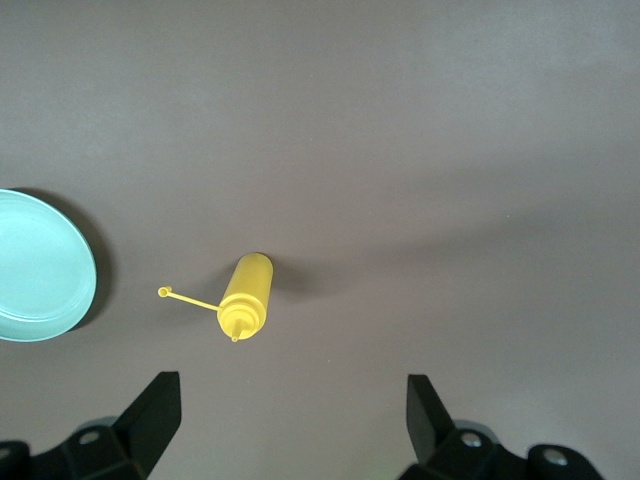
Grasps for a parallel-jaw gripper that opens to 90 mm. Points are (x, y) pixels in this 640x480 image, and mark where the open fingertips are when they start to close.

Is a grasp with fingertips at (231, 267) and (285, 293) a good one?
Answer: No

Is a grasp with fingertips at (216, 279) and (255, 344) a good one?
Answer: Yes

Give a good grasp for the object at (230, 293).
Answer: [[210, 298], [276, 318]]

